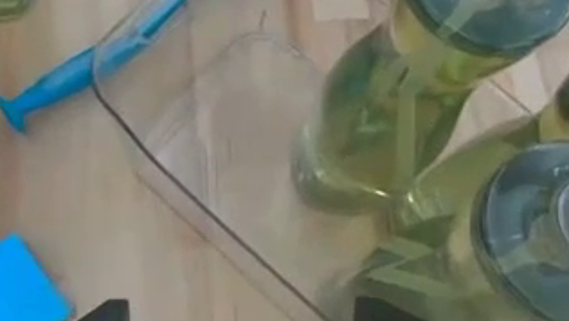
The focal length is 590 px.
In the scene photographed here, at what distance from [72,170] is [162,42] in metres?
0.115

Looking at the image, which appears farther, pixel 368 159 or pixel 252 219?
pixel 252 219

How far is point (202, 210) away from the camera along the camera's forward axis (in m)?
0.381

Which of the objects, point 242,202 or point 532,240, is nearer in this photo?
point 532,240

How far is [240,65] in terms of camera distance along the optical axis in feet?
1.398

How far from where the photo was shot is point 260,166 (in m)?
0.400

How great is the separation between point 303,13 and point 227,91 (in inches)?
3.39

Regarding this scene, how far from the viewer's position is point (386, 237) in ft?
1.298

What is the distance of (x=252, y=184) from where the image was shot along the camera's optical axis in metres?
0.394

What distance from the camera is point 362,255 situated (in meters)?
0.389

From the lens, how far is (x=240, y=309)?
0.362 m

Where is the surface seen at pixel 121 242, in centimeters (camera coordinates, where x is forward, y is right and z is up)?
(36.4, -10.5, -5.2)

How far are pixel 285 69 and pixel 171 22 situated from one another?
8.8 cm

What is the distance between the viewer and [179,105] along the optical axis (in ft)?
1.334

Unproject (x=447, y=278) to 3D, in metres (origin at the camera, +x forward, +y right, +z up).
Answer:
(0.231, 0.061, -0.045)

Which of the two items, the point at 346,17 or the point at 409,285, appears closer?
the point at 409,285

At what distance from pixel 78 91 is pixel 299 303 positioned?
0.204m
